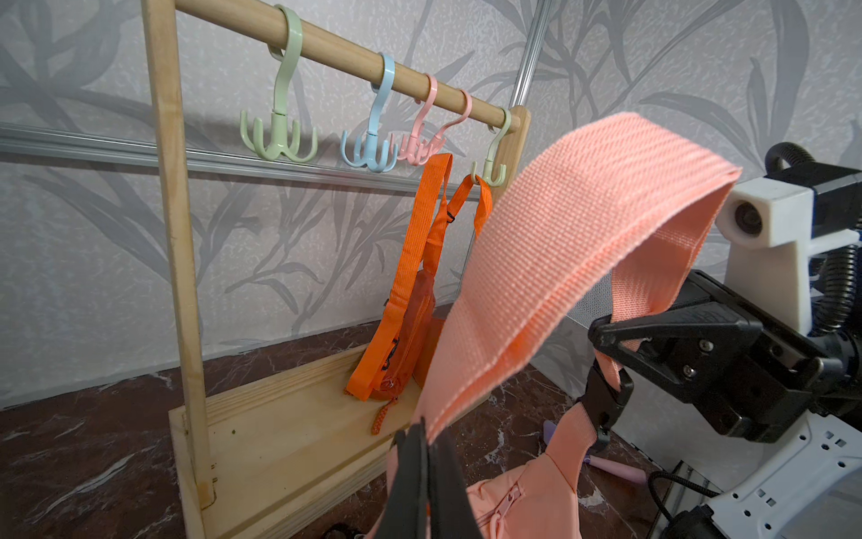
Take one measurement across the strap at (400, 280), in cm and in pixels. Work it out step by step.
Actual size ≈ 43.2 cm
Edges: (359, 398), (445, 154)
Size in the image = √((445 - 359)² + (398 - 154)²) = 259 px
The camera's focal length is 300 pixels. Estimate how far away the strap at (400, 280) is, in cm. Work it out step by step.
Distance from the camera = focal length · actual size / size in the image = 300 · 43.2 / 259 = 50.0 cm
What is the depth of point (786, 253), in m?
0.174
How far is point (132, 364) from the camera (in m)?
0.583
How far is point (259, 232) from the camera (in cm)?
63.9
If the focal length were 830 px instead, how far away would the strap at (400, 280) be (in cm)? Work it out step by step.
Distance from the camera = focal length · actual size / size in the image = 830 · 43.2 / 259 = 138.4 cm
